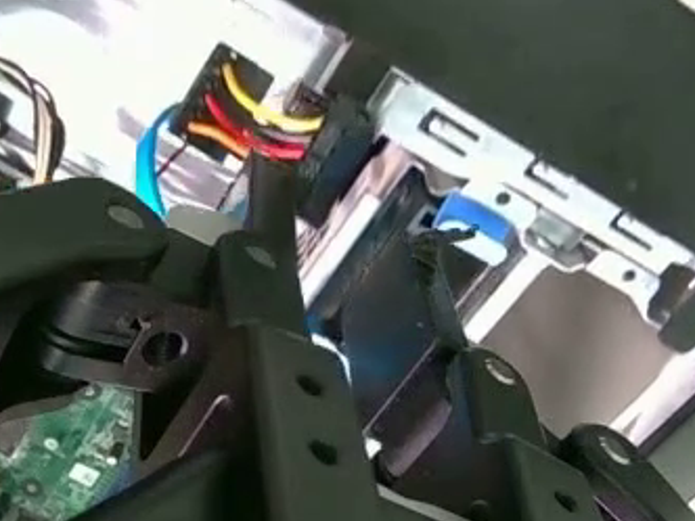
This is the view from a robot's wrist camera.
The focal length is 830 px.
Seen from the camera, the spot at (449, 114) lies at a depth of 16.5 centimeters.
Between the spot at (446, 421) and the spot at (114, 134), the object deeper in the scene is the spot at (114, 134).
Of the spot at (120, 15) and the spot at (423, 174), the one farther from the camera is the spot at (120, 15).
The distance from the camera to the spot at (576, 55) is 15.6 centimeters.
